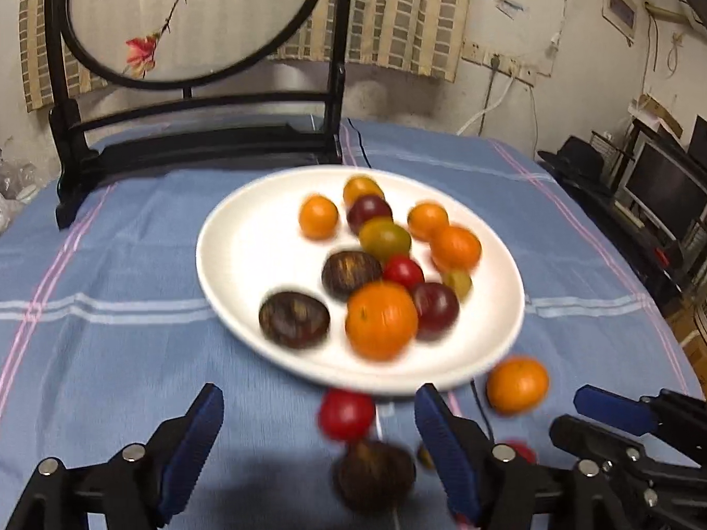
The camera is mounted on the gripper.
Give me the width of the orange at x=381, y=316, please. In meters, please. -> 0.041
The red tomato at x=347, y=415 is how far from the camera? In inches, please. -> 6.0
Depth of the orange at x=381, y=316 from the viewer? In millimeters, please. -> 171
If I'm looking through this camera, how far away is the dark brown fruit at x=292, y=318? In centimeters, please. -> 18.3
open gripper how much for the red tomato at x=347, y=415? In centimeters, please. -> 2.8
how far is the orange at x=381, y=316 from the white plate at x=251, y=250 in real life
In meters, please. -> 0.131
